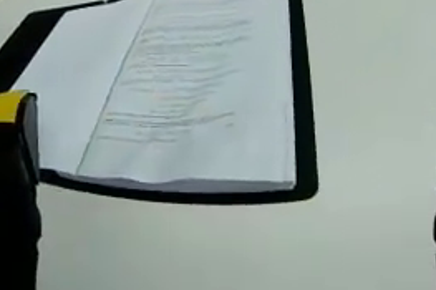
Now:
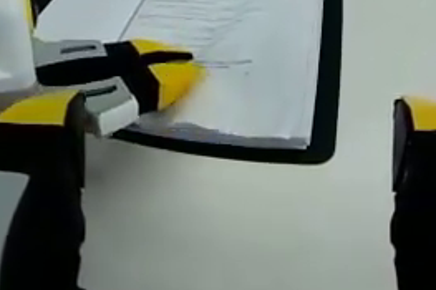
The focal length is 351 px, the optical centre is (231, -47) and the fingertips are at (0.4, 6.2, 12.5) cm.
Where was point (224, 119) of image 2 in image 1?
[211, 169]
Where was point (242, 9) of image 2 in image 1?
[218, 69]
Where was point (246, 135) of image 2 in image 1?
[238, 180]
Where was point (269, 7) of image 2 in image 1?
[243, 66]
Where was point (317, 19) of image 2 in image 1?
[287, 72]
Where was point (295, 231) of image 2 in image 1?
[292, 256]
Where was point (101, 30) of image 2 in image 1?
[85, 97]
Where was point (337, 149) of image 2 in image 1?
[320, 186]
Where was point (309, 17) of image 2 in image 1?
[280, 72]
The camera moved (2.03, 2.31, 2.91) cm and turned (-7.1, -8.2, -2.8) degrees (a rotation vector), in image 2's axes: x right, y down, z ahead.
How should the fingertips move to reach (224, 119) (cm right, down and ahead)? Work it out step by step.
In image 1: (211, 169)
Lens distortion: too large to triangulate
Depth by eye ≈ 20.6 cm
Right of the camera ≈ -0.5 cm
Down from the camera ≈ 10.6 cm
From the fingertips = (right, down, depth) − fingertips = (-0.5, 10.6, 20.6) − (0.4, 6.2, 12.5) = (-0.9, 4.4, 8.1) cm
Would closing now pinch that exact spot? no
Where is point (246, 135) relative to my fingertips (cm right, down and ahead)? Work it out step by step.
In image 1: (238, 180)
Lens distortion: large, but it has little effect on this depth
With the camera's turn undone = (238, 180) rotated by (7.1, 8.2, 2.8) degrees = (277, 126)
Shift in x = 277 − 246 = 31 px
Pixels from centre = 277 − 231 = 46 px
Depth = (focal length × move right − pixels from centre × move ahead) / shift = (351 × 2.03 − 46 × 2.91) / 31 = (712.53 − 133.86) / 31 = 578.67 / 31 = 18.7 cm
Right of the camera ≈ 0.8 cm
Down from the camera ≈ 10.7 cm
From the fingertips = (right, down, depth) − fingertips = (0.8, 10.7, 18.7) − (0.4, 6.2, 12.5) = (0.4, 4.5, 6.2) cm
Would closing now pinch that exact spot? no
